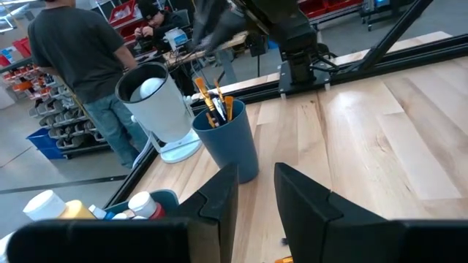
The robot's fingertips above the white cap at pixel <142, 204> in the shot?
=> yes
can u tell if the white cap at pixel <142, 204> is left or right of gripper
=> left
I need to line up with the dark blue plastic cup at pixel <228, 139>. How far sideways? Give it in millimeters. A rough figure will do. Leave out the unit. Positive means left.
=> +22
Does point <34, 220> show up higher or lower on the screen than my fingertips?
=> lower
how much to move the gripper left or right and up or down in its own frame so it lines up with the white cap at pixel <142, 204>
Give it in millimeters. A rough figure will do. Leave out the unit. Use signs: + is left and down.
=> (+121, +118)
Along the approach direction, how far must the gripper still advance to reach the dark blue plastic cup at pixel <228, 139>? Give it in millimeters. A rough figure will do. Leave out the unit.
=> 217
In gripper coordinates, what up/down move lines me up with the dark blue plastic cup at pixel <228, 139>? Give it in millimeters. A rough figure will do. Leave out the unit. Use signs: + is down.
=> +68
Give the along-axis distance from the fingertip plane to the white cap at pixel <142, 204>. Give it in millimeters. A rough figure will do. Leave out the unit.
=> 136
